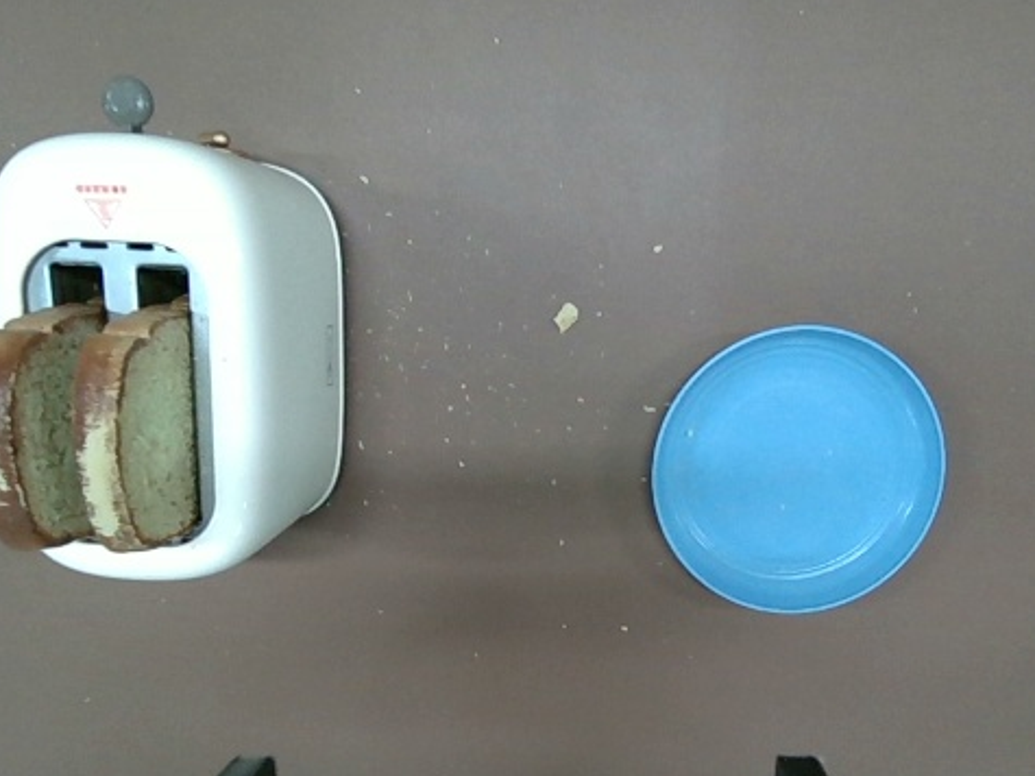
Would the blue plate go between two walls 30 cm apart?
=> Yep
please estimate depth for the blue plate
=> 58.3 cm
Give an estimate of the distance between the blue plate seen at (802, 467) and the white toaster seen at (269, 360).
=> 35.2 cm
